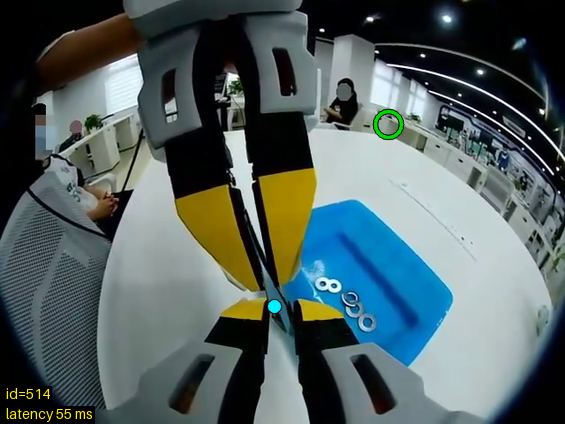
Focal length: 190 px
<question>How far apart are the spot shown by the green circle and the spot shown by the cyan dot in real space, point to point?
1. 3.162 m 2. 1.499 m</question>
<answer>1</answer>
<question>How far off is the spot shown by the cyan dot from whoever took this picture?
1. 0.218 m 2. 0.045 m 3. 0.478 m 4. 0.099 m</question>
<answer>4</answer>
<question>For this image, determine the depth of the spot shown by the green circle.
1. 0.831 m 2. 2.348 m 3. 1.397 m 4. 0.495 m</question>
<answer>2</answer>
